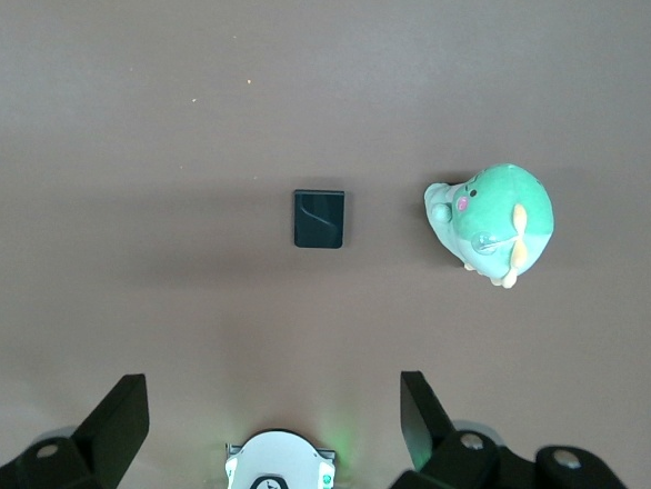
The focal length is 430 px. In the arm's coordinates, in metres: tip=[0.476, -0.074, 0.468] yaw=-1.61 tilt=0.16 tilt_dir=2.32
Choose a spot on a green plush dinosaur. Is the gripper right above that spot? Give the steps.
Green plush dinosaur: at (491, 223)
Where the gripper would land: (327, 193)
Gap right in the picture ~ 0.175 m
Gap up in the picture ~ -0.006 m
Picture right, in the arm's axes = (cos(yaw), sin(yaw)) = (cos(-1.61), sin(-1.61)) = (-0.039, -0.999)
Picture up, in the arm's axes = (-sin(yaw), cos(yaw)) = (0.999, -0.039)
Move = gap right * picture right + gap up * picture up = 0.175 * (-0.039, -0.999) + (-0.006) * (0.999, -0.039) = (-0.013, -0.175) m
Goal = tip + move = (0.476, -0.074) + (-0.013, -0.175) = (0.463, -0.249) m
Distance to move = sqrt((-0.013)**2 + (-0.175)**2) = 0.175 m
Lined up (within 0.02 m)? 0.175 >= 0.02, so no
